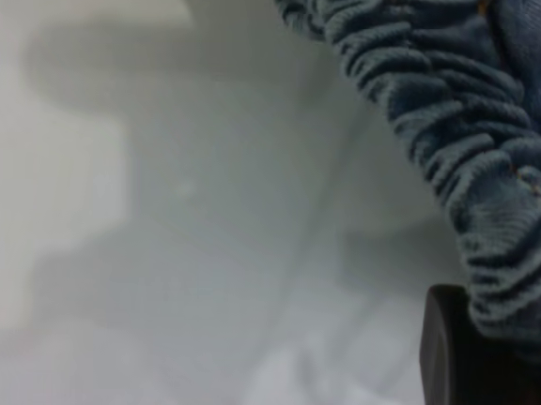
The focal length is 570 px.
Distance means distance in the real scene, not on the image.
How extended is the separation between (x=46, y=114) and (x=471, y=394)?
163 millimetres

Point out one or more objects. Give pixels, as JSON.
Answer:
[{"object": "elastic waistband", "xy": [480, 157]}]

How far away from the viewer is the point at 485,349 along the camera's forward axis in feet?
0.323

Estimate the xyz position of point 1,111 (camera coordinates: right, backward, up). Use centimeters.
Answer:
(-8.9, -19.3, 3.0)

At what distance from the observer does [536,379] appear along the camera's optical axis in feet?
0.346

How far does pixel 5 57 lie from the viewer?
0.190 meters

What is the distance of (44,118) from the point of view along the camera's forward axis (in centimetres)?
19.6

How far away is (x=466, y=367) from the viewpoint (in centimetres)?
9.3

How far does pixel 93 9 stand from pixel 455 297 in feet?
0.487

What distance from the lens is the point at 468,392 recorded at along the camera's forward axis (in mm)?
86

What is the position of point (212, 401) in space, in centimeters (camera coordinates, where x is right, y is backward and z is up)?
(-2.3, -22.8, -7.9)

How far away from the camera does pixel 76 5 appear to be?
192mm

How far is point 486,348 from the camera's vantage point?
3.89 inches
